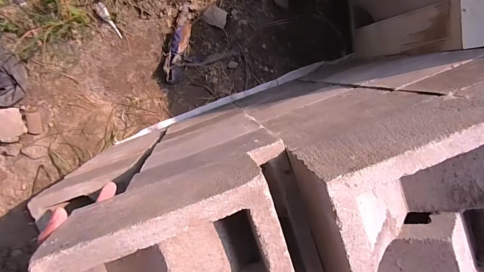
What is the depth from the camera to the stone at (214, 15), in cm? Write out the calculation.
Edge pixels: (203, 12), (226, 23)
Physical size across the view ≈ 7.6 cm
Apparent size = √((226 - 203)² + (23 - 12)²) = 25 px
Focal length ≈ 300 px
Depth = focal length × physical size / apparent size = 300 × 7.6 / 25 = 91.2 cm
